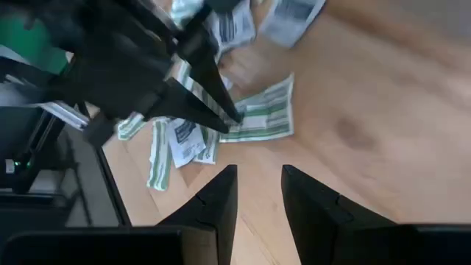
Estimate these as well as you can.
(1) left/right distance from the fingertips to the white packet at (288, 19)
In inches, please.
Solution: Close to 1.4 in right.
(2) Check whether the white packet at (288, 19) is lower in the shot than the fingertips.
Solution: No.
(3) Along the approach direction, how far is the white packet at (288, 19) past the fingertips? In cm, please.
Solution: Approx. 15.0 cm.
